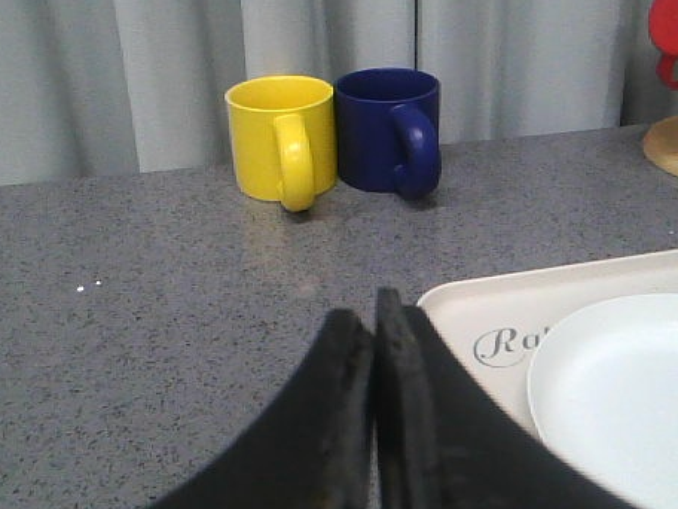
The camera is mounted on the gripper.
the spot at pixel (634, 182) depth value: 59 cm
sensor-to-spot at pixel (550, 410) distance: 37 cm
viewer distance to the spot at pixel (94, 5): 62 cm
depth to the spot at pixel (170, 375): 42 cm
